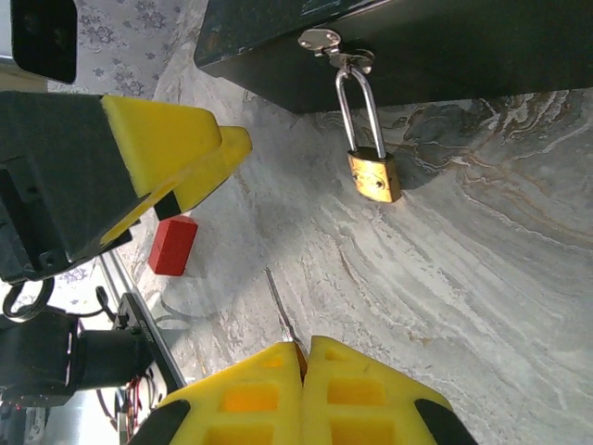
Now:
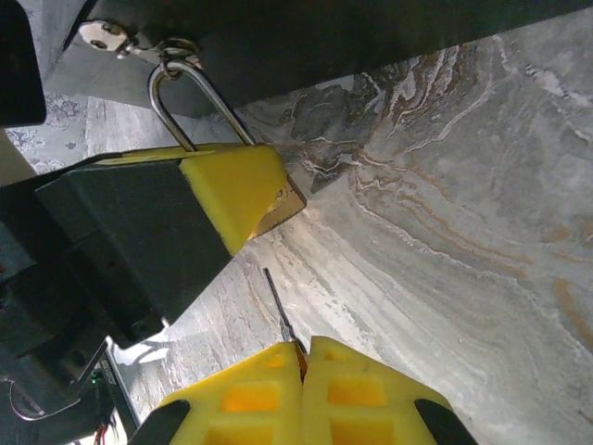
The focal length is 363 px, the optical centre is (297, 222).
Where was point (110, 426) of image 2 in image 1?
[145, 379]
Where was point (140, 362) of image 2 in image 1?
[191, 321]
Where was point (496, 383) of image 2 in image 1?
[570, 323]
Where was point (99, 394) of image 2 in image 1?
[138, 348]
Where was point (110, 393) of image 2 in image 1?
[149, 349]
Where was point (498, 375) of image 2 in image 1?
[573, 317]
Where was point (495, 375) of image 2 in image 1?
[570, 317]
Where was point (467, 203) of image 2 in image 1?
[561, 198]
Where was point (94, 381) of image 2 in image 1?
[133, 336]
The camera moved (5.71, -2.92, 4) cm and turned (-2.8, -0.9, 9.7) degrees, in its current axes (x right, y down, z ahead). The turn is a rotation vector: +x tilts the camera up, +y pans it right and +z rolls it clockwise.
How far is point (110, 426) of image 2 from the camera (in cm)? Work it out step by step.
Match in image 1: (145, 379)
Lens distortion: small
With the camera's turn undone = (145, 379) rotated by (2.8, 0.9, -9.7) degrees = (181, 380)
Shift in x = 181 - 110 = 71 px
Pixels from centre = 181 - 297 = -116 px
Depth = (focal length * move right - pixels from centre * move ahead) / shift = (363 * 5.71 - (-116) * 4) / 71 = (2072.73 - (-464)) / 71 = 2536.73 / 71 = 35.7 cm
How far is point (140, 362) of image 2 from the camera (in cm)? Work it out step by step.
Match in image 1: (191, 321)
Lens distortion: small
With the camera's turn undone = (191, 321) rotated by (2.8, 0.9, -9.7) degrees = (215, 317)
Shift in x = 215 - 140 = 75 px
Pixels from centre = 215 - 297 = -82 px
Depth = (focal length * move right - pixels from centre * move ahead) / shift = (363 * 5.71 - (-82) * 4) / 75 = (2072.73 - (-328)) / 75 = 2400.73 / 75 = 32.0 cm
